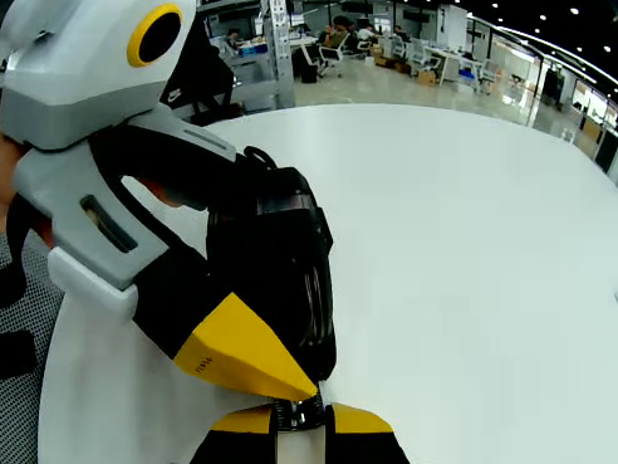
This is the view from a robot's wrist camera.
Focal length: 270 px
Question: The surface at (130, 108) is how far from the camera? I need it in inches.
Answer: 4.0 inches

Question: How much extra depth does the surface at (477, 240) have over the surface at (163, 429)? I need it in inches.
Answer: 3.1 inches

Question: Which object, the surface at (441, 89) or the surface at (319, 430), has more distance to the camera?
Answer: the surface at (441, 89)

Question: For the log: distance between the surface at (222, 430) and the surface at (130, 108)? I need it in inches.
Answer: 5.8 inches

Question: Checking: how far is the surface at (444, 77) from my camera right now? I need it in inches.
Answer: 133.2 inches

